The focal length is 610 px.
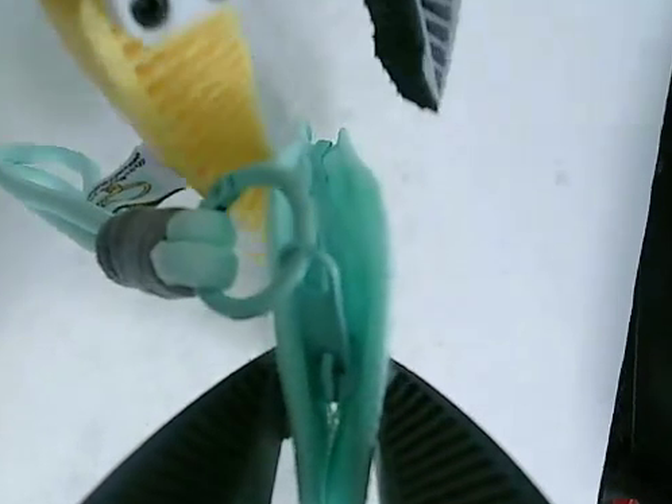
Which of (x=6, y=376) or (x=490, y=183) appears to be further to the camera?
(x=490, y=183)

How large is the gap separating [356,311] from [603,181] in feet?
1.449

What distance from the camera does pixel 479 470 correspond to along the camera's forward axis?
95mm

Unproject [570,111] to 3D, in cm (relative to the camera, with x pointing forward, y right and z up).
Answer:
(46.1, 17.7, 10.6)

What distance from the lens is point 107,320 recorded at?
27.6 cm

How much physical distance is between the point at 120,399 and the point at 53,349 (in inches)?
1.56

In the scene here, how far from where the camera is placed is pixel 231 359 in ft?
1.023

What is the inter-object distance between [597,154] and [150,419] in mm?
392

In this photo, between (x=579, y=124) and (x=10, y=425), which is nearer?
(x=10, y=425)

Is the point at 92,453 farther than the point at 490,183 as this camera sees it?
No

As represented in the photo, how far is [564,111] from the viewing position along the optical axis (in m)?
0.457

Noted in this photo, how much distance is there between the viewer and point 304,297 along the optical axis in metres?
0.119

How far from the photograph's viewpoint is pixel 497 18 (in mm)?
402

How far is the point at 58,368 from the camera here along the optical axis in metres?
0.266

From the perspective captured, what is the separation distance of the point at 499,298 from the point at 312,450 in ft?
1.139

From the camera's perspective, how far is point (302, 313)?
11.9cm

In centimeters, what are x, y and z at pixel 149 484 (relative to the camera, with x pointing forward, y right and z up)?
(9.2, -2.8, -3.5)
